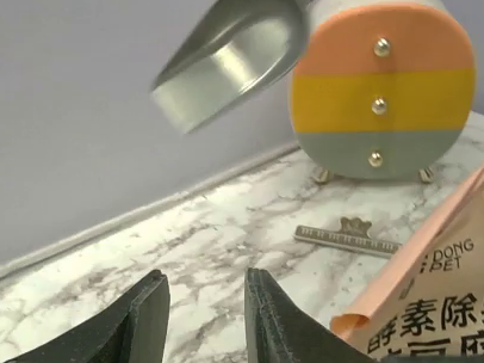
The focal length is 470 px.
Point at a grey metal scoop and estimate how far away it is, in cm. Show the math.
Location: (249, 41)
Opposite edges: (213, 4), (283, 74)
Apparent span = √((283 − 213)² + (74 − 4)²) = 99 px
Real span ≈ 7.8 cm
Distance = focal length × real span / apparent span = 470 × 7.8 / 99 = 37.0 cm
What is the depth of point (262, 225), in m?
0.656
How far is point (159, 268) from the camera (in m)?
0.616
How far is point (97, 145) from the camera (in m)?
0.655
